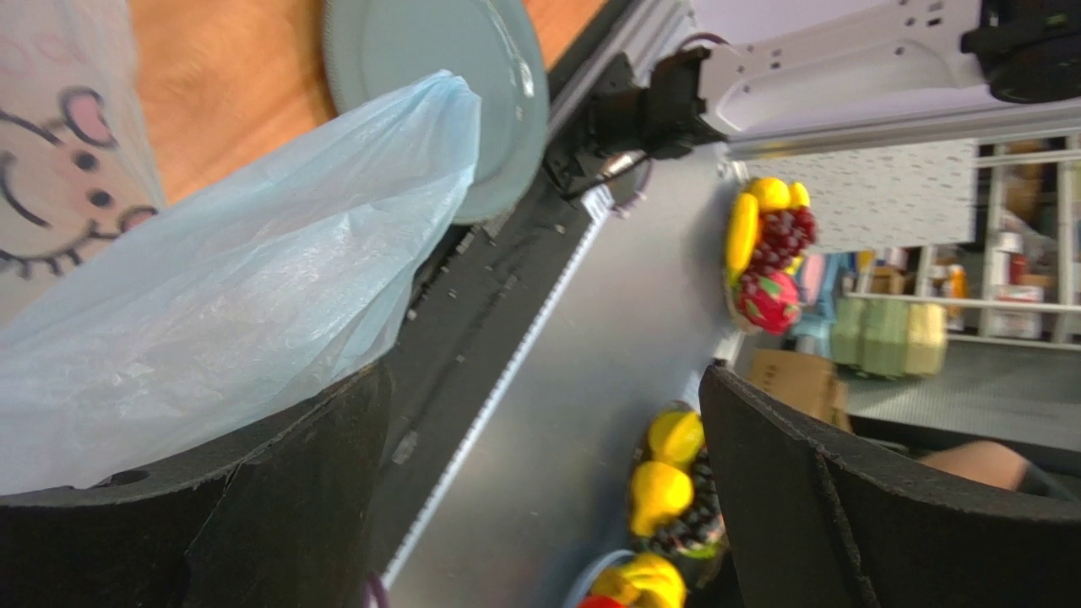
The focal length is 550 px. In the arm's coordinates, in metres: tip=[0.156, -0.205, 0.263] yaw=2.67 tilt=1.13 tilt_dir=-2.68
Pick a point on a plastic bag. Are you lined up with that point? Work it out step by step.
Plastic bag: pixel (317, 243)
Where the gripper would land if lowered straight down: (195, 321)
Gap right in the picture ≈ -0.052 m (as if seen from straight overhead; perspective puts the point's pixel right of the landing spot)
Gap up in the picture ≈ 0.035 m
Picture right, in the arm's axes = (cos(yaw), sin(yaw)) = (cos(2.67), sin(2.67)) = (-0.891, 0.454)
Picture up, in the arm's axes = (-sin(yaw), cos(yaw)) = (-0.454, -0.891)
Move = gap right × picture right + gap up × picture up = -0.052 × (-0.891, 0.454) + 0.035 × (-0.454, -0.891) = (0.030, -0.055) m
Goal = tip + move = (0.156, -0.205) + (0.030, -0.055) = (0.186, -0.260) m
Distance to move = √(0.030² + (-0.055)²) = 0.063 m
Lined up (within 0.02 m)? 0.063 ≥ 0.02, so no
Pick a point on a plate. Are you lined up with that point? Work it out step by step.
Plate: pixel (395, 40)
Where the gripper would land if lowered straight down: (195, 321)
Gap right in the picture ≈ 0.129 m
Gap up in the picture ≈ 0.195 m
Picture right, in the arm's axes = (cos(yaw), sin(yaw)) = (cos(2.67), sin(2.67)) = (-0.891, 0.454)
Picture up, in the arm's axes = (-sin(yaw), cos(yaw)) = (-0.454, -0.891)
Move = gap right × picture right + gap up × picture up = 0.129 × (-0.891, 0.454) + 0.195 × (-0.454, -0.891) = (-0.203, -0.115) m
Goal = tip + move = (0.156, -0.205) + (-0.203, -0.115) = (-0.047, -0.320) m
Distance to move = √((-0.203)² + (-0.115)²) = 0.233 m
Lined up (within 0.02 m)? 0.233 ≥ 0.02, so no
